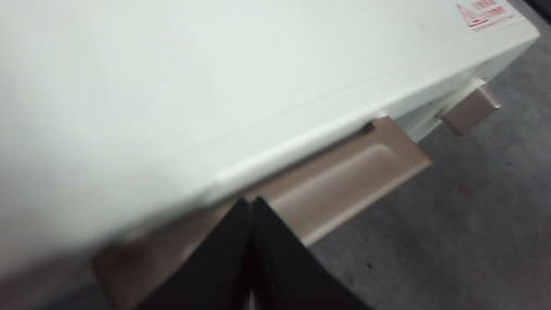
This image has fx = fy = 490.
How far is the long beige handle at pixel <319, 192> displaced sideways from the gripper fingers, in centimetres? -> right 2.3 centimetres
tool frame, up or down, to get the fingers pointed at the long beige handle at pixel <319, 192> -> down
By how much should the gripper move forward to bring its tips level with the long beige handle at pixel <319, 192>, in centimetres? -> around 4.4 centimetres
